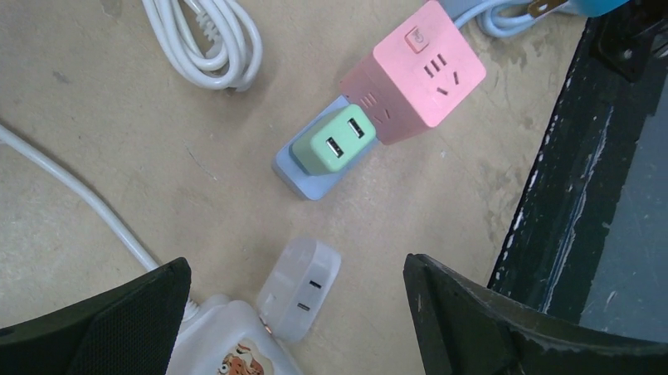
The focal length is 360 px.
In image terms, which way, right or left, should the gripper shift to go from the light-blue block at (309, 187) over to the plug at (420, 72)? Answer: right
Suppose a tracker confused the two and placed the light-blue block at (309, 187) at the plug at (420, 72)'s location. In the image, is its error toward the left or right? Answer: right
